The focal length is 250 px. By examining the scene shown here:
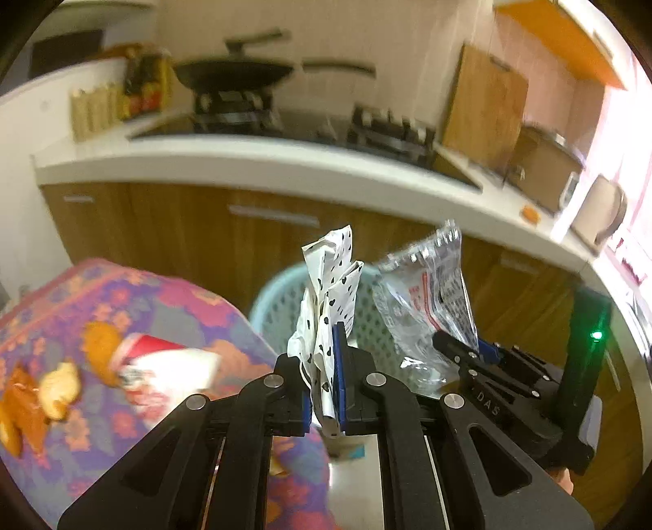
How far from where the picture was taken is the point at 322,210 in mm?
371

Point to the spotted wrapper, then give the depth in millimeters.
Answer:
[326,301], 124 millimeters

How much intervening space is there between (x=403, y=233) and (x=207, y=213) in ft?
1.067

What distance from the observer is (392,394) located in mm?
71

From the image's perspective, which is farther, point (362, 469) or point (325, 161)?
point (362, 469)

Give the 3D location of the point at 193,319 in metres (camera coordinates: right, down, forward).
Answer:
(-0.134, 0.050, 0.226)

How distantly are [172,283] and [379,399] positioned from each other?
0.283 meters

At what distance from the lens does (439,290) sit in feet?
0.674

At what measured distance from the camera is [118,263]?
46.5 centimetres

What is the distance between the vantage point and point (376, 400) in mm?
73

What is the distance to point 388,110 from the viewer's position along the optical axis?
0.721 meters

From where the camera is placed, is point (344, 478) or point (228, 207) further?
point (344, 478)

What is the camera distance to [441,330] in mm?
210

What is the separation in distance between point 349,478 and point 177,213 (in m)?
0.890

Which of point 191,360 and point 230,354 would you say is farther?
point 230,354

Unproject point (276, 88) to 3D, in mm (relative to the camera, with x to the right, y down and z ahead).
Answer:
(-169, -618, 680)

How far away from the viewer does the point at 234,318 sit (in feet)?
0.832

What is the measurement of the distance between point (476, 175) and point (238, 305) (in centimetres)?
65.9
